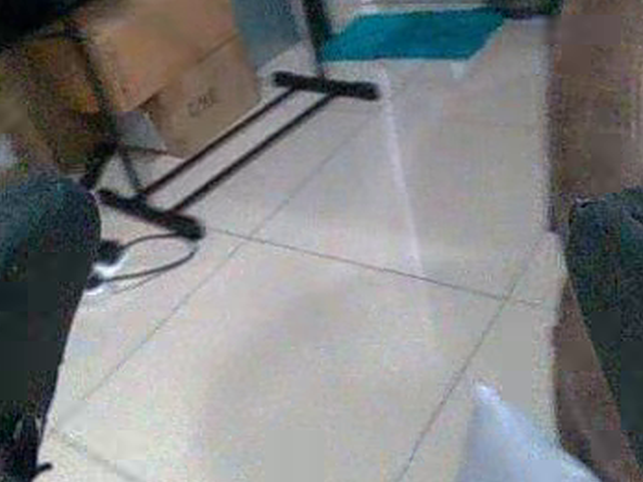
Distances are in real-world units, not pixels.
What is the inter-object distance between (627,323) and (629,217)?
0.040ft

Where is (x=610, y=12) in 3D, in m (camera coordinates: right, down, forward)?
(0.255, -0.202, 0.663)

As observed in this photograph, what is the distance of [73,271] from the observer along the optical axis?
0.298ft

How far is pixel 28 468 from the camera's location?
0.255 ft

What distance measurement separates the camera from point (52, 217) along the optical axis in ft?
0.274

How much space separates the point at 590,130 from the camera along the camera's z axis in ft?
2.142

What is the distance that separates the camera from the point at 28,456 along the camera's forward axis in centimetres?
7.8

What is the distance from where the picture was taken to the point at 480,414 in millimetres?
677

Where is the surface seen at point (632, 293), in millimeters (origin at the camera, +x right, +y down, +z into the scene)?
(35, 6, 89)

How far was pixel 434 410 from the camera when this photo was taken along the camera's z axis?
1.138 meters

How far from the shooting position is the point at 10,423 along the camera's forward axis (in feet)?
0.242

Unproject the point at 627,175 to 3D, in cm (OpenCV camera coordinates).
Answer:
(25.7, -5.7, 64.9)

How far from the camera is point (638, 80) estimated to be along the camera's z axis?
2.095 ft
